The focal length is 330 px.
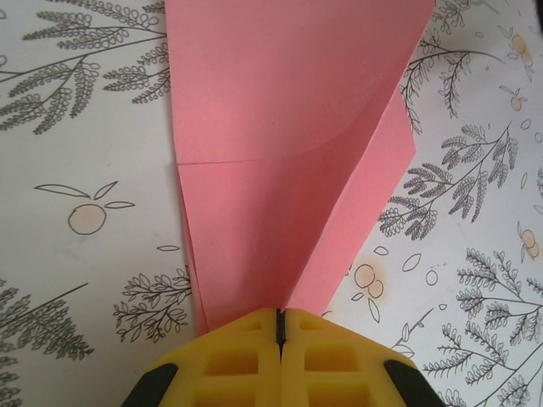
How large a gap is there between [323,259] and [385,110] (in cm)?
6.7

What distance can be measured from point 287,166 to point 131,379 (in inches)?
2.90

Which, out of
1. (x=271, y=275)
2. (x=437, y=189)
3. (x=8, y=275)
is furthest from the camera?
(x=437, y=189)

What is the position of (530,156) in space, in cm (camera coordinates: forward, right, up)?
(17.2, 13.5, 2.5)

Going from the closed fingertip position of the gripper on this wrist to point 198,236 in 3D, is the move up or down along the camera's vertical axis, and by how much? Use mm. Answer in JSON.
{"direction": "up", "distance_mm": 25}

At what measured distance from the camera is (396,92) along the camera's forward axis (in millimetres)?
138

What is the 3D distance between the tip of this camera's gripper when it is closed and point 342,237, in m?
0.037

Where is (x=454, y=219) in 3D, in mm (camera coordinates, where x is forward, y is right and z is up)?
(139, 76, -6)

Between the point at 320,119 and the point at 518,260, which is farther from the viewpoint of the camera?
the point at 518,260

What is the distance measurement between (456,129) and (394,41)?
49 mm

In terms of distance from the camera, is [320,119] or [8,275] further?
[320,119]

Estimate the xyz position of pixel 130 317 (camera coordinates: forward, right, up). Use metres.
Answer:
(0.083, -0.037, -0.029)

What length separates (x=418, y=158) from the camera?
137 mm

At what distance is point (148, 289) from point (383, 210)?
0.085 m

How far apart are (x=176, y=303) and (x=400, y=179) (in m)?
0.095

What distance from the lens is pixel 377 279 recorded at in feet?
0.383

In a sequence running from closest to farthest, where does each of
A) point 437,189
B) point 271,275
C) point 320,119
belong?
point 271,275 → point 320,119 → point 437,189

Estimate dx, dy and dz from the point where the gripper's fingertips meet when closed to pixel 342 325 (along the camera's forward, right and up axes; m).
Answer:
(0.014, 0.020, -0.005)

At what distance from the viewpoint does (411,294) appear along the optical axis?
12.2 cm

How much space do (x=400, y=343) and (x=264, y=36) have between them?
0.389ft

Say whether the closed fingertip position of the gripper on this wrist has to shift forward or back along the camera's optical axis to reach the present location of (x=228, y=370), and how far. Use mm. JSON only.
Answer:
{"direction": "back", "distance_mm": 21}

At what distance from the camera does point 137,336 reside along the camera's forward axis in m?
0.083

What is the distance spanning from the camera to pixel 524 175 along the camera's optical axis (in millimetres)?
166

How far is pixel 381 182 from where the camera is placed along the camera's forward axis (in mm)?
125

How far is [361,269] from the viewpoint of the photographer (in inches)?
4.53

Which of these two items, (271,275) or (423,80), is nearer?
(271,275)

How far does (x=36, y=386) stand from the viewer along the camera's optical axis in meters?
0.073
